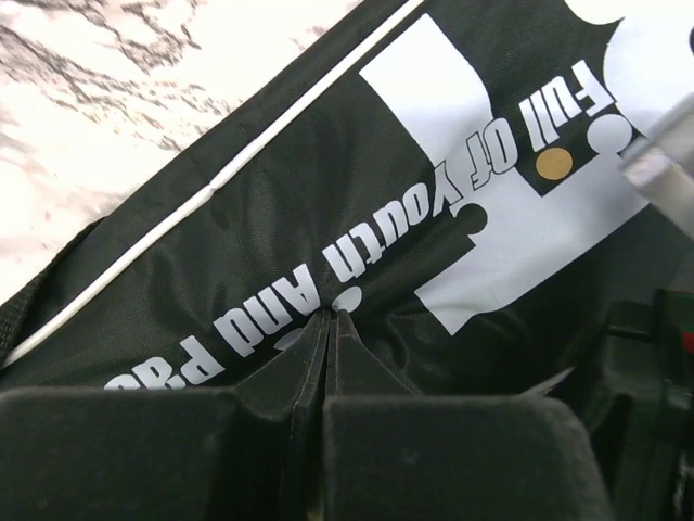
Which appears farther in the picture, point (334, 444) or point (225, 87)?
point (225, 87)

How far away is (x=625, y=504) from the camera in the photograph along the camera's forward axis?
0.105 metres

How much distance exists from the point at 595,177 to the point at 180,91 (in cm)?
14.5

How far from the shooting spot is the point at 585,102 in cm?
14.5

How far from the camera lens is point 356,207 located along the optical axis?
0.472 ft

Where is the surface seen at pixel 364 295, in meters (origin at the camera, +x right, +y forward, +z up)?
(0.005, 0.150, -0.011)

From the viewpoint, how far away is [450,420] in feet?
0.106

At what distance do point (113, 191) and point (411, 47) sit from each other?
0.109 metres

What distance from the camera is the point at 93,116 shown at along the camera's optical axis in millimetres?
132

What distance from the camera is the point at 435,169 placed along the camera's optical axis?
14.6 centimetres

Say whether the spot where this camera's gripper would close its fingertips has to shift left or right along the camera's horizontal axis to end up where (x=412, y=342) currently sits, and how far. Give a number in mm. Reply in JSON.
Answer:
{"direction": "right", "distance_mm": 30}

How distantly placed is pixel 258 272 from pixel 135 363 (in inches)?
2.00

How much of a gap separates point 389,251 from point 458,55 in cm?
6.9

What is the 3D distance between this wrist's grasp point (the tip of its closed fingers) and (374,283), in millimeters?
20

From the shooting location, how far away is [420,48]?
0.140m

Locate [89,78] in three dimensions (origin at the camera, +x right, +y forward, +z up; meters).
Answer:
(-0.080, 0.130, 0.058)

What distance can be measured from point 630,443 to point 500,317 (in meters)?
0.064

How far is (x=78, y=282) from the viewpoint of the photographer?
5.47 inches

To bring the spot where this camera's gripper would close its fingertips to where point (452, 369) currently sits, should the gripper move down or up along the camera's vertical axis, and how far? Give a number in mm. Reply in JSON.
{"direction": "down", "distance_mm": 20}

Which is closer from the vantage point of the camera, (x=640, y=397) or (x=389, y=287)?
(x=640, y=397)

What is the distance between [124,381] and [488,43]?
6.53 inches

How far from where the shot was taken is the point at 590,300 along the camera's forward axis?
0.520ft

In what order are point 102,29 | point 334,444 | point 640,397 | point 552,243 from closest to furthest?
1. point 334,444
2. point 640,397
3. point 102,29
4. point 552,243

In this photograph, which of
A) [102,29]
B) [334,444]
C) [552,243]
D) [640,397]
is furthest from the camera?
[552,243]

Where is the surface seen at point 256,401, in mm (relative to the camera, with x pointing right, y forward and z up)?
(-16, 73, -23)

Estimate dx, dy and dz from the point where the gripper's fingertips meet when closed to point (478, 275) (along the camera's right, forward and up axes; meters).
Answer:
(0.053, 0.004, 0.015)

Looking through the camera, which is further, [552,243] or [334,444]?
[552,243]
